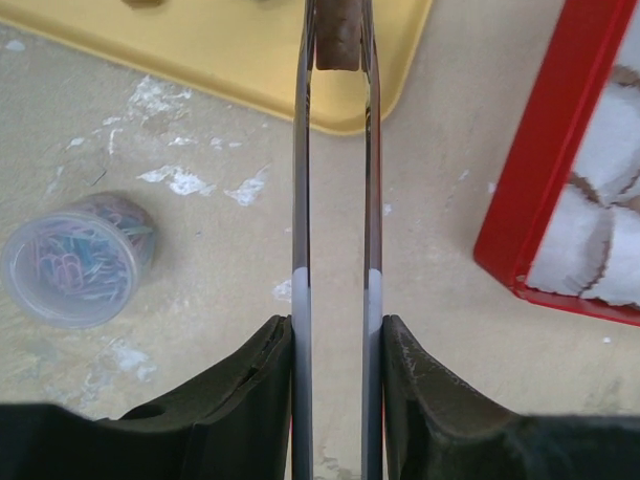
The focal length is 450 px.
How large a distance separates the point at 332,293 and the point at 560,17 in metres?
0.223

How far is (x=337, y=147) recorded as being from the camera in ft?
0.903

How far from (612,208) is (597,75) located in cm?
11.0

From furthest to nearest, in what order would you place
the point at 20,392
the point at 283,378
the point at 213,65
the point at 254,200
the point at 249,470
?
the point at 20,392 → the point at 254,200 → the point at 213,65 → the point at 283,378 → the point at 249,470

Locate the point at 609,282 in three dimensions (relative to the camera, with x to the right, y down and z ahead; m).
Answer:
(0.207, 0.030, 0.303)

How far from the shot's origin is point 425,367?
3.77 inches

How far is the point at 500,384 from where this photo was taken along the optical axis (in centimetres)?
33.5

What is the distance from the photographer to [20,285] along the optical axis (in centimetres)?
23.2

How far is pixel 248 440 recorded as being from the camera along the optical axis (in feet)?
0.233

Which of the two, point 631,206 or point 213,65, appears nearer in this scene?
point 213,65

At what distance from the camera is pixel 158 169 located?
0.270m

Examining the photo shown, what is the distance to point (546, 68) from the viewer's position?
0.263 m

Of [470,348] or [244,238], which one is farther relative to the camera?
[470,348]

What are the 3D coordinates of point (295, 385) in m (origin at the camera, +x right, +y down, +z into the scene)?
(-0.006, 0.037, 0.116)

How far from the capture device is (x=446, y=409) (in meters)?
0.073

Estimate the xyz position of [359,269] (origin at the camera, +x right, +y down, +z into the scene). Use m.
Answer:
(0.027, 0.020, 0.299)

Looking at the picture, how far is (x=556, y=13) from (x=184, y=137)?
235mm

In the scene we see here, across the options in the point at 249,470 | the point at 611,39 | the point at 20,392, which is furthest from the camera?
the point at 20,392

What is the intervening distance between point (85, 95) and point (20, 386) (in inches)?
7.36

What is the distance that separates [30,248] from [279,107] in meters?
0.145

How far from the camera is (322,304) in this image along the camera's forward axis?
0.995ft

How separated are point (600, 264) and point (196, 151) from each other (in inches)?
10.74

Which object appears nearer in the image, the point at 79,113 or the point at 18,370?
the point at 79,113
